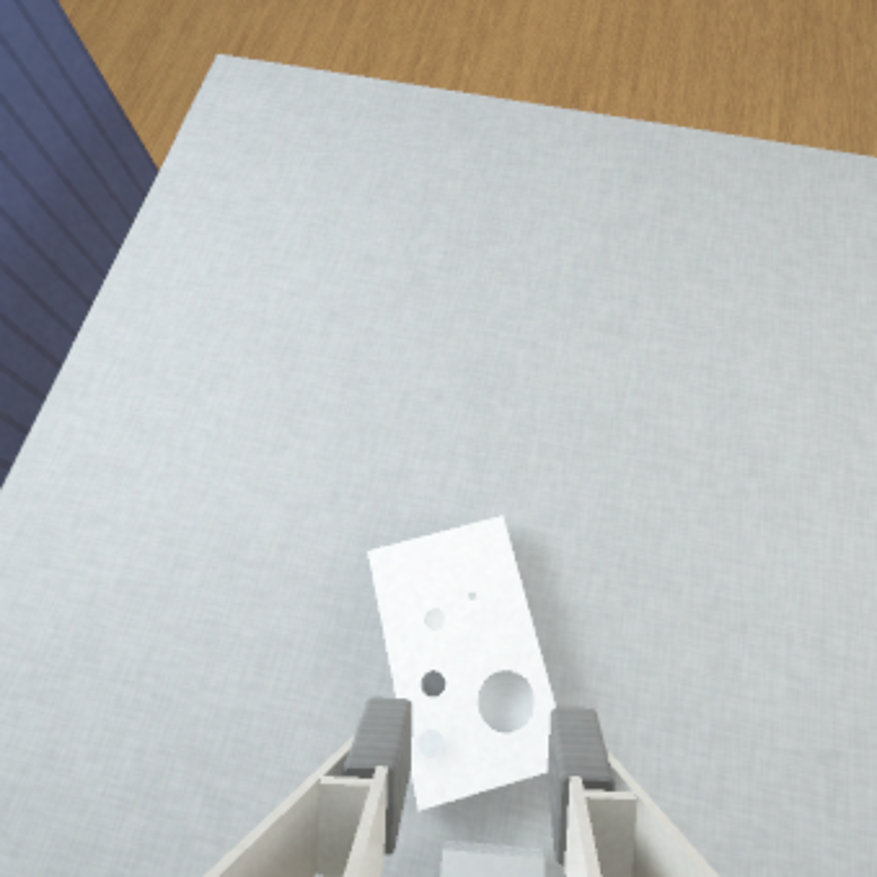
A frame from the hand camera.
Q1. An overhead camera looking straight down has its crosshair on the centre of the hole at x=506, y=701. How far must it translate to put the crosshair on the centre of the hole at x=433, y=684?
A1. ~4.6 centimetres

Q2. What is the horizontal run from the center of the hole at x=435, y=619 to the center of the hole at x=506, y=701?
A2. ~6.5 centimetres

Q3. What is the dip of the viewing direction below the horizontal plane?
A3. ~70 deg

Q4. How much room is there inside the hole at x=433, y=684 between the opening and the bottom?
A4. ~3.1 centimetres

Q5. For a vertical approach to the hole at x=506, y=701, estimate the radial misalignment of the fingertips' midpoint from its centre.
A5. ~1.9 centimetres

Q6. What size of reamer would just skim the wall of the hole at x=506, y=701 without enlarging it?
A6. ~3.5 centimetres

